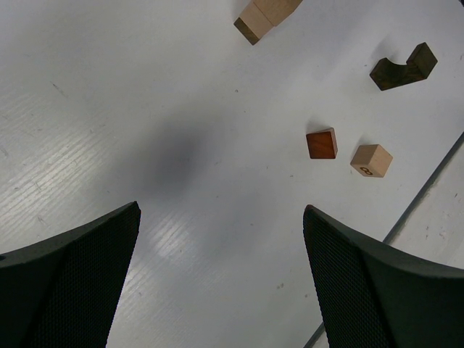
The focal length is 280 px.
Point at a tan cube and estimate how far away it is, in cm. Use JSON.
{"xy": [371, 161], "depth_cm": 33.1}
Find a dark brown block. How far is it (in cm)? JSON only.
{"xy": [321, 141], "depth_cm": 31.0}
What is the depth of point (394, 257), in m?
0.081
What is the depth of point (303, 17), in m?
0.321
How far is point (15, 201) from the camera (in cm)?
22.7
